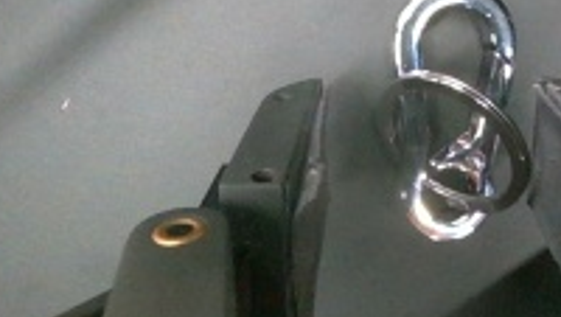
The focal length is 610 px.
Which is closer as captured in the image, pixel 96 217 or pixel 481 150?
pixel 481 150

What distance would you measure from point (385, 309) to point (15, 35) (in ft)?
0.31

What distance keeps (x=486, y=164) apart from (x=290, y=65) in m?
0.04

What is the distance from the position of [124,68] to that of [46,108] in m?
0.02

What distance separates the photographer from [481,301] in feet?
0.41

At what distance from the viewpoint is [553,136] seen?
0.275 feet

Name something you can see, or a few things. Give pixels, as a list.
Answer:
- wire key ring (464,138)

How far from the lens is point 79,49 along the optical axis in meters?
0.13

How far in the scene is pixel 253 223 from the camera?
7.4cm

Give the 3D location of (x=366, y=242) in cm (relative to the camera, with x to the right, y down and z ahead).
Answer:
(1.8, 1.7, 12.6)

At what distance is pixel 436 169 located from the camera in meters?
0.11

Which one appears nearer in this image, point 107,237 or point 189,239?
point 189,239

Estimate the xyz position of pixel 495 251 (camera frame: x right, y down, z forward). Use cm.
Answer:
(4.4, 1.9, 12.1)

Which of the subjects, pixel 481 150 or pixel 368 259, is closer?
pixel 481 150

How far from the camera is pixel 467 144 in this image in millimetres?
96

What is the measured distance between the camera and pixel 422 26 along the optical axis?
0.376ft

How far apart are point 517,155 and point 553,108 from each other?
1.0cm

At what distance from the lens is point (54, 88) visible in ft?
0.43
